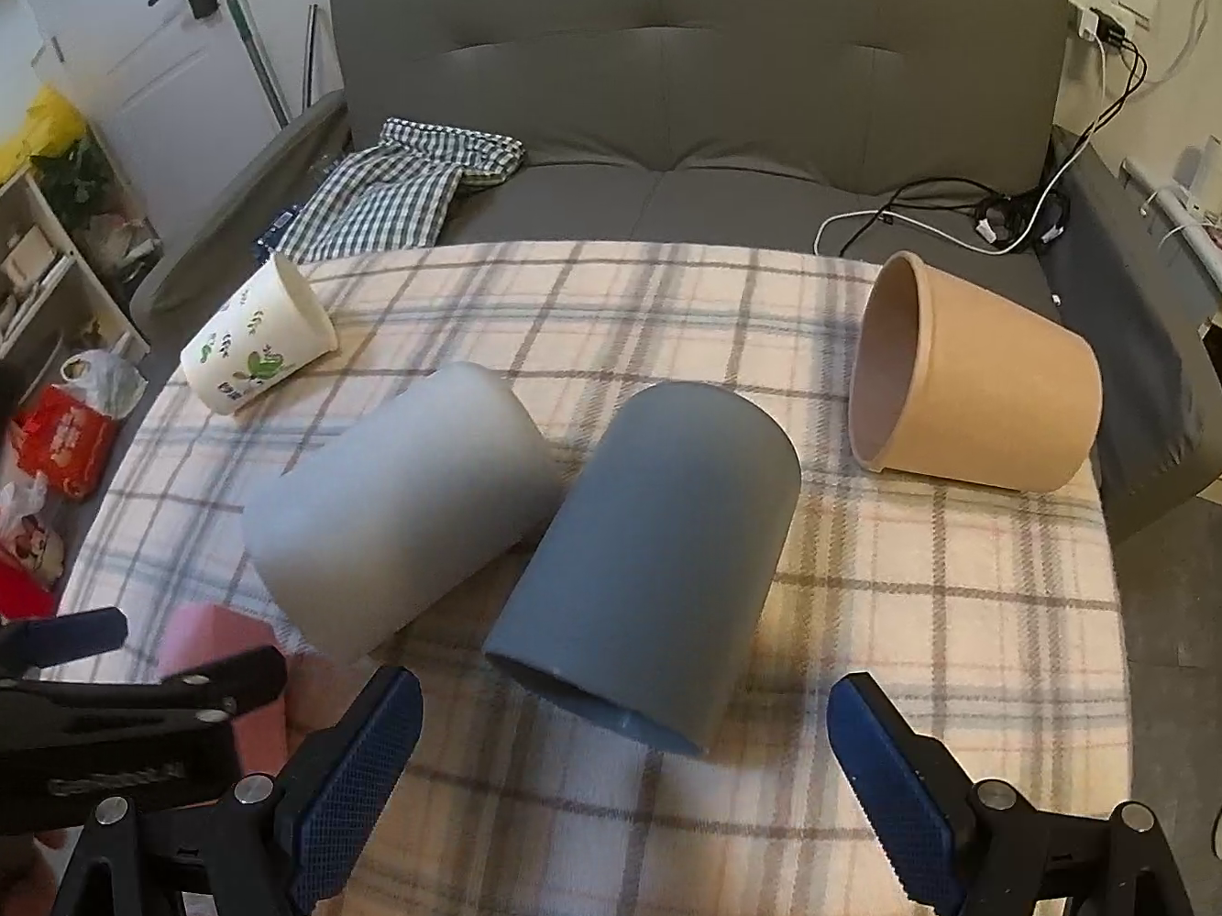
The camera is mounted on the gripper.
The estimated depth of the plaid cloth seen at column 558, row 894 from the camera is 15.8 centimetres.
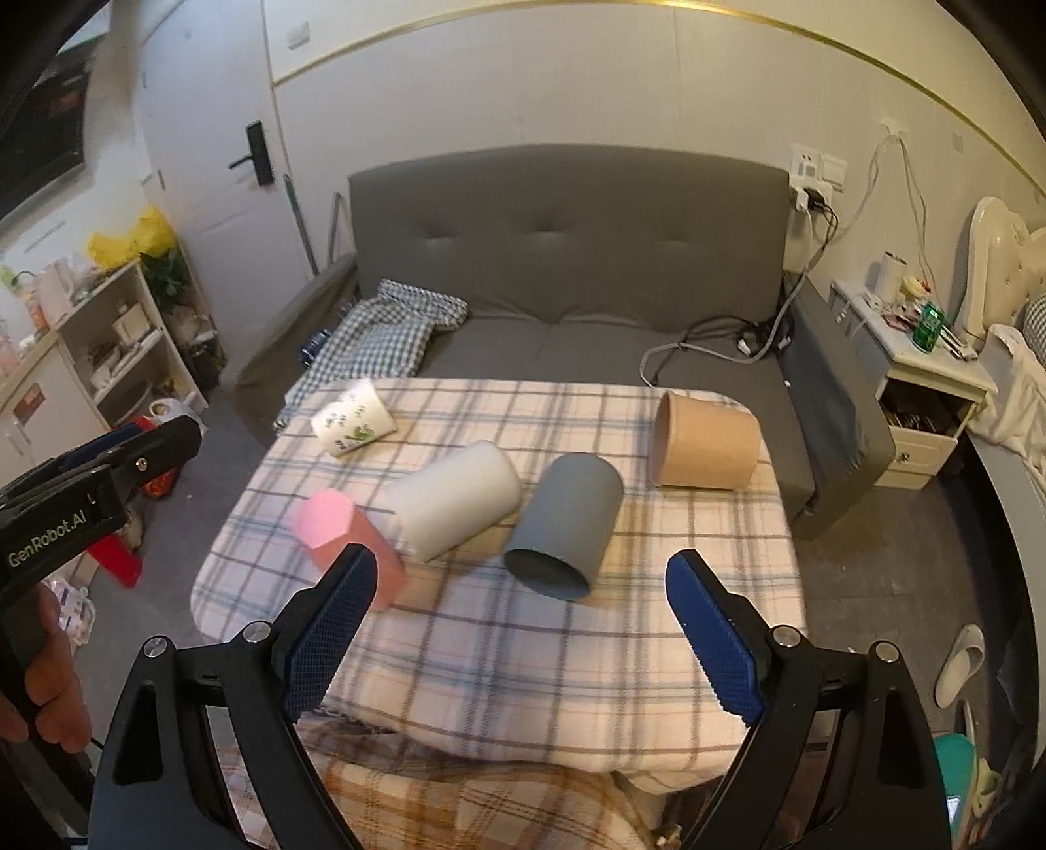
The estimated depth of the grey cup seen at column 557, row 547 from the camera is 26.0 centimetres.
